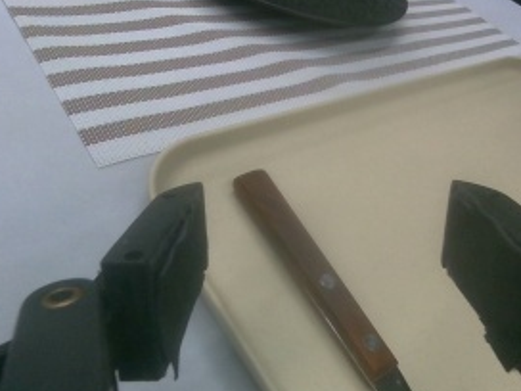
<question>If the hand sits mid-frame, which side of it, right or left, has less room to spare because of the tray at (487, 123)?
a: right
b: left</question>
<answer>a</answer>
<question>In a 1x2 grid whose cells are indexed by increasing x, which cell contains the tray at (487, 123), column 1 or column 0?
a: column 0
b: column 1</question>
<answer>b</answer>
